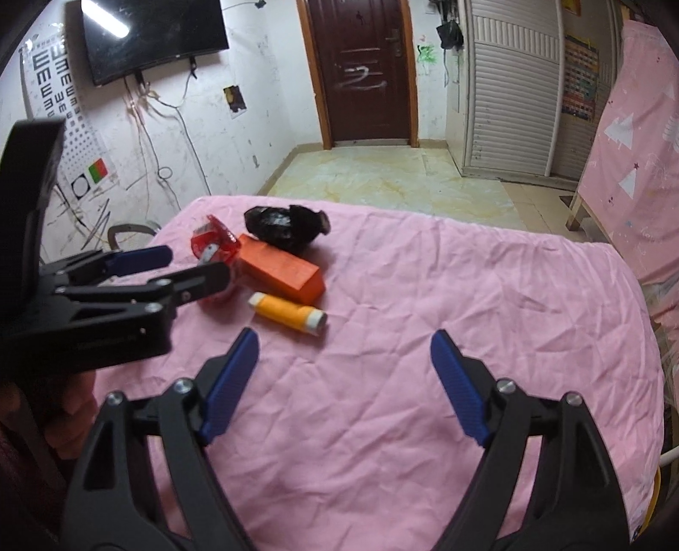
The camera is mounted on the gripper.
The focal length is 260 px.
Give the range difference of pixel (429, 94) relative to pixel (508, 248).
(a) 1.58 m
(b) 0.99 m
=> a
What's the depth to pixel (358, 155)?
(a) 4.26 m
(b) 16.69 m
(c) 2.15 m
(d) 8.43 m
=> c
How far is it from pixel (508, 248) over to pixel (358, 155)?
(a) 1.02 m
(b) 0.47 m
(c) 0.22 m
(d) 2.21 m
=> d
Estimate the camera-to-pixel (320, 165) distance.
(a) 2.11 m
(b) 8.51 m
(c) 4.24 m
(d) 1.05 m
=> a
